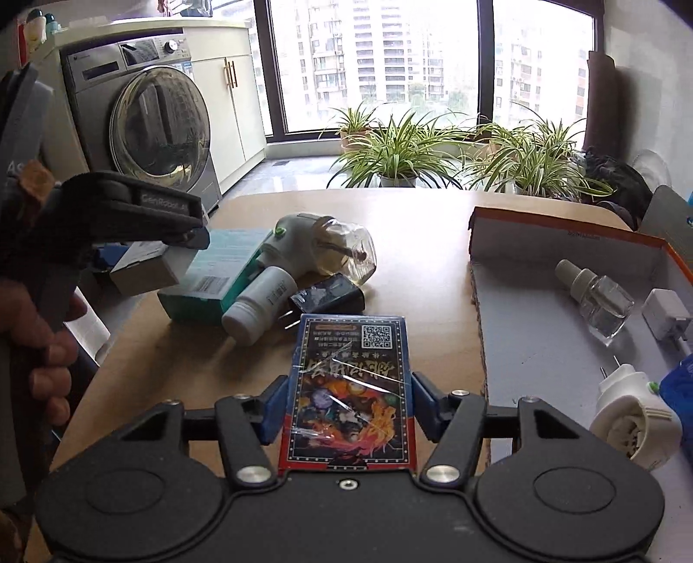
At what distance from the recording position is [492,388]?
178 mm

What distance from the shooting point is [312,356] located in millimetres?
131

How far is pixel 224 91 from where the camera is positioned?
3.907ft

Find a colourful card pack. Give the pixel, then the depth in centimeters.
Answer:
(349, 390), 12.1 centimeters

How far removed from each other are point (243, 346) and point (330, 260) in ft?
0.30

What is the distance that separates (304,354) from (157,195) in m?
0.10

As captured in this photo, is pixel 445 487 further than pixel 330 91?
No

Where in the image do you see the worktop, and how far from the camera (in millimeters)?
(416,260), 281 millimeters

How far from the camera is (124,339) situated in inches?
9.33

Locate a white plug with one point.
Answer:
[665,314]

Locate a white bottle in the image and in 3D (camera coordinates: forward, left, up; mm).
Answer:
(260,303), at (216, 60, 0)

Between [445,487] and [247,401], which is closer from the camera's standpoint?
[445,487]

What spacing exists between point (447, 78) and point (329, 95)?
0.67 metres

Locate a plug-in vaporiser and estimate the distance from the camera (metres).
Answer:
[321, 247], 0.247 metres

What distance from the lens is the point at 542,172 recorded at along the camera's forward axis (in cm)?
82.3

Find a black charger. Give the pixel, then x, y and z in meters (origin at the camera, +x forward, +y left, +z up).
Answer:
[329,297], at (0.223, 0.013, 0.005)

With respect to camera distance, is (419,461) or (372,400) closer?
(372,400)

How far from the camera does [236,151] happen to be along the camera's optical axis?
141.2 cm

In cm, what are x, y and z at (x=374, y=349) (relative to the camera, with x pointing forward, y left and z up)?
(13.2, -1.1, -1.8)

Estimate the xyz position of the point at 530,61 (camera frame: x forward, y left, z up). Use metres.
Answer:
(1.160, -0.981, 1.307)

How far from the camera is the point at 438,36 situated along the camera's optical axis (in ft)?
3.97

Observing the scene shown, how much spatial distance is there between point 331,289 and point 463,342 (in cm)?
9.9

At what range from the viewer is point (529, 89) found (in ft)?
4.18
